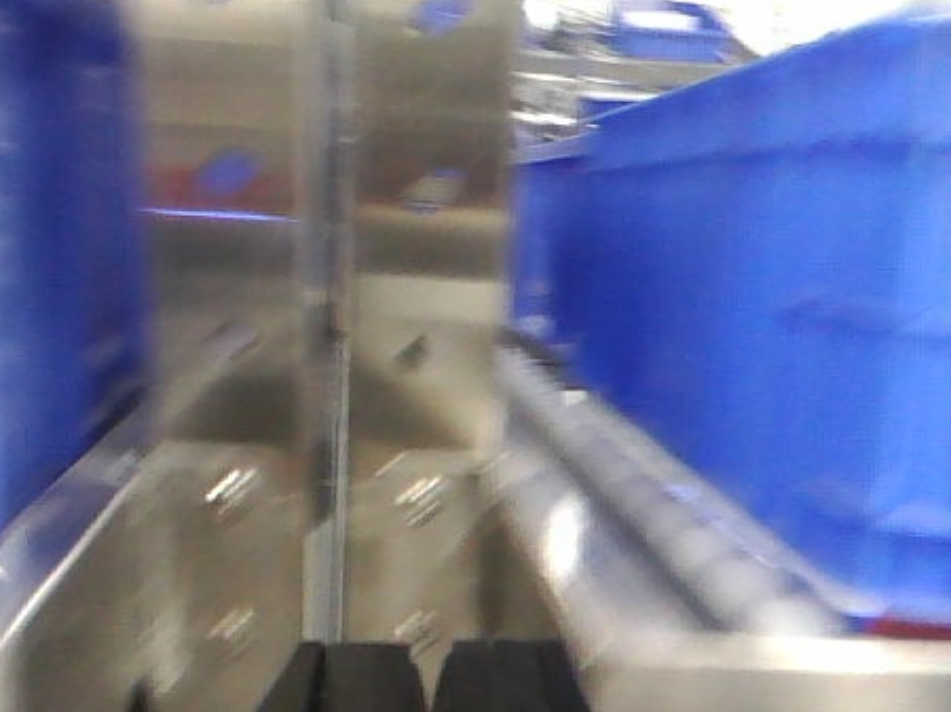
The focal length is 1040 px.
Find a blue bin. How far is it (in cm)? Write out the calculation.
Location: (840, 315)
Edges: (812, 43), (812, 563)
Size in the image = 563 − 43 = 520 px
Actual size ≈ 15.6 cm
Depth = focal length × actual size / size in the image = 1040 × 15.6 / 520 = 31.2 cm
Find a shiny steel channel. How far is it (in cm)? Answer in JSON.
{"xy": [330, 480], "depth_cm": 32.9}
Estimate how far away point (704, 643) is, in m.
0.23
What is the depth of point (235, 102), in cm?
27.8
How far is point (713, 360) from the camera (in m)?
0.41
